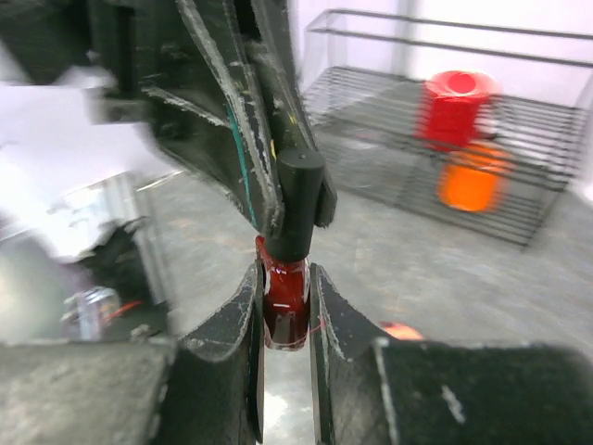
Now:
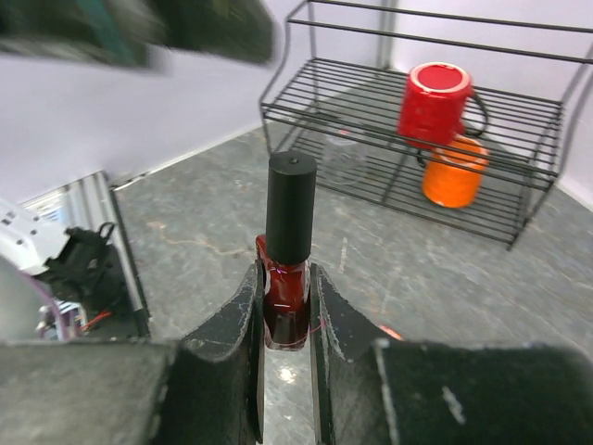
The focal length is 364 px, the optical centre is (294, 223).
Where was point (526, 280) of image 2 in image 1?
[542, 283]
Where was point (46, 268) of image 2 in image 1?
[79, 258]
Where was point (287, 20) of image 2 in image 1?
[308, 30]
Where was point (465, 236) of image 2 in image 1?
[480, 239]
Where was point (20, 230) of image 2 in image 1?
[59, 221]
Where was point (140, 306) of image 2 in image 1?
[160, 300]
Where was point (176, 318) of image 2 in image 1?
[194, 313]
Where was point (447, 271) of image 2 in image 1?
[462, 272]
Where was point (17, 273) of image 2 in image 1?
[46, 265]
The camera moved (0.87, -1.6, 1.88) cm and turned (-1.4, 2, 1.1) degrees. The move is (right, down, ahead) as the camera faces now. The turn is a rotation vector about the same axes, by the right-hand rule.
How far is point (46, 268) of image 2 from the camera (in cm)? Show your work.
Match in image 1: (79, 258)
Lens distortion: small
With the camera's turn undone = (79, 258) rotated by (1.4, -2, -1.1) degrees = (63, 254)
Disparity in x = 63 - 46 = 17 px
Pixels from centre = 63 - 294 = -231 px
Depth = (focal length × move right - pixels from centre × move ahead) / disparity = (364 × 0.87 - (-231) × 1.88) / 17 = (316.68 - (-434.28)) / 17 = 750.96 / 17 = 44.2 cm
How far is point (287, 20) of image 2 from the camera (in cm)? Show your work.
Match in image 1: (308, 30)
Lens distortion: small
With the camera's turn undone = (308, 30) rotated by (1.4, -2, -1.1) degrees = (292, 18)
Disparity in x = 292 - 287 = 5 px, too small to triangulate
Estimated depth ≈ 70.0 cm
